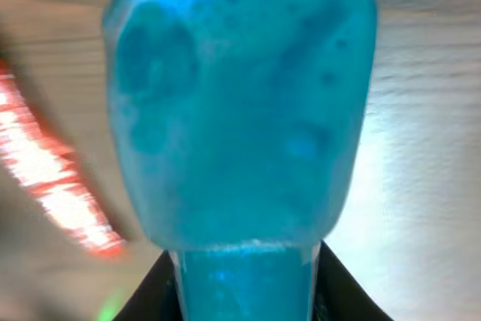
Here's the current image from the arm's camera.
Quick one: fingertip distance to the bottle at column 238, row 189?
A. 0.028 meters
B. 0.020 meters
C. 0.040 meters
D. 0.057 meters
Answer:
C
